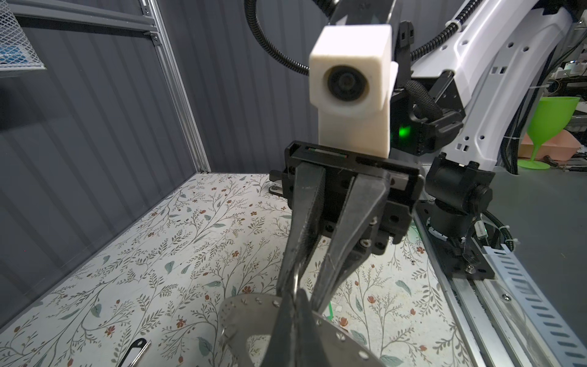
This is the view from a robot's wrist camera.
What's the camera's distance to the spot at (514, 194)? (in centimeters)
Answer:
49.3
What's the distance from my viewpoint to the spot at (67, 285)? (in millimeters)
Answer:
406
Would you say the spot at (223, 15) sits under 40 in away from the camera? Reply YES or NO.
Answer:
YES.
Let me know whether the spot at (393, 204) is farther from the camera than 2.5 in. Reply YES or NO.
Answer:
YES.
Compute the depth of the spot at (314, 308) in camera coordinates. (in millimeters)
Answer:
102
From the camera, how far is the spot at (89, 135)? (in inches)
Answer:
19.2
